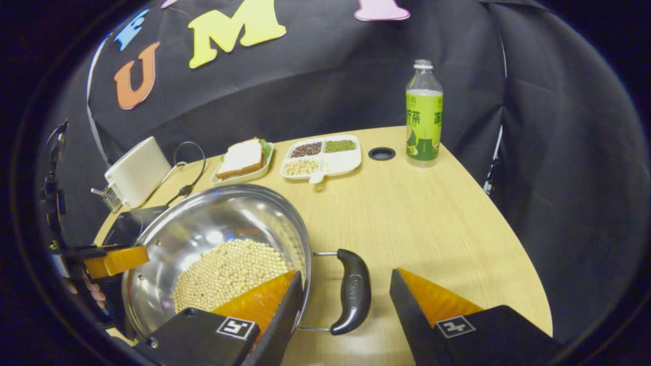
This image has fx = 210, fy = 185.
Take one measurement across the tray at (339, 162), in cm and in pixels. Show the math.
Physical size ≈ 16.3 cm
Opposite edges: (281, 165), (361, 154)
Size in the image = √((361 - 281)² + (165 - 154)²) = 81 px
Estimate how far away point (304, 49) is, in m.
0.463
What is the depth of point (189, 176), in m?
0.473
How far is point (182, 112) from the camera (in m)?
0.517
